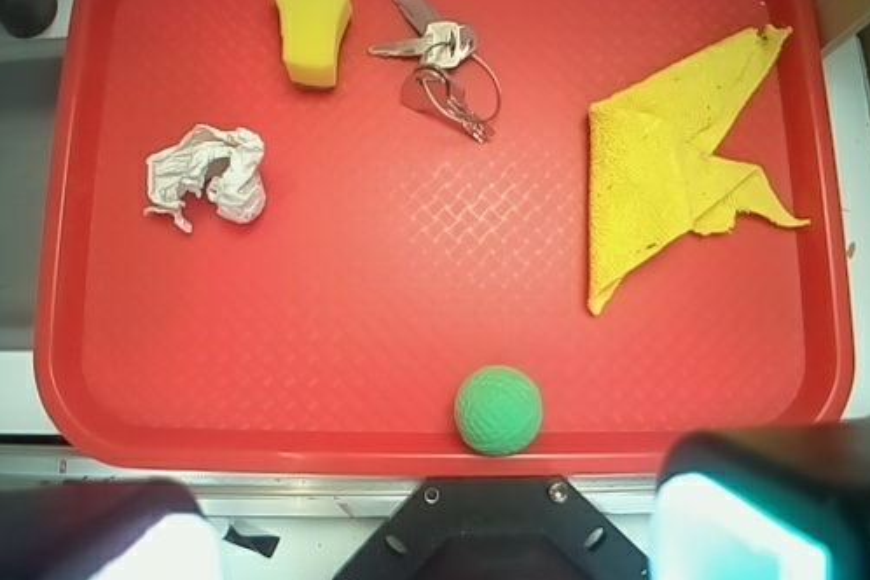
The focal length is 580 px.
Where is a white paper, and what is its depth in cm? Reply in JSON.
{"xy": [207, 177], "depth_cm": 28.8}
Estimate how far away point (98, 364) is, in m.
0.29
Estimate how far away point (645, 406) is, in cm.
29.0
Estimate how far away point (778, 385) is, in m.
0.29
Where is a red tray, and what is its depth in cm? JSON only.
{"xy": [439, 364], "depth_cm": 29.1}
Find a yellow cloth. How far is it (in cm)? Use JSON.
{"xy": [676, 163], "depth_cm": 28.3}
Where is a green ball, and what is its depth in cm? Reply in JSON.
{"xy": [500, 409], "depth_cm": 26.1}
